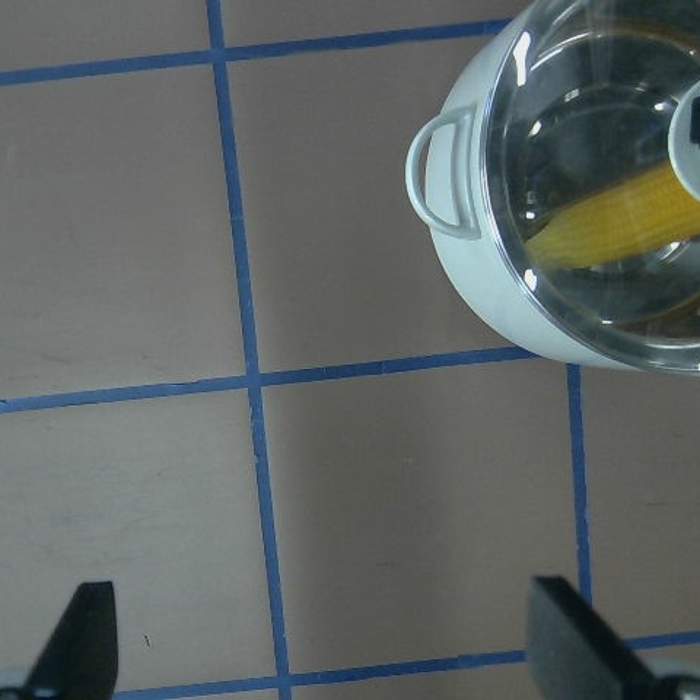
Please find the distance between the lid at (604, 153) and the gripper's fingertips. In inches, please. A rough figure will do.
16 inches

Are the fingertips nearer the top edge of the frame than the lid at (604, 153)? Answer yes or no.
No

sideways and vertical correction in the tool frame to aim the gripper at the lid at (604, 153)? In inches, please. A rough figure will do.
Right by 8 inches; up by 6 inches

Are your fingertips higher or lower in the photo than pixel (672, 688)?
Higher

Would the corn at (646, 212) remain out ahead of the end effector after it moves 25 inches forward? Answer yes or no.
No

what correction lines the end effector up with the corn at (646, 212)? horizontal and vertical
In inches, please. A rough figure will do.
Right by 9 inches; up by 5 inches

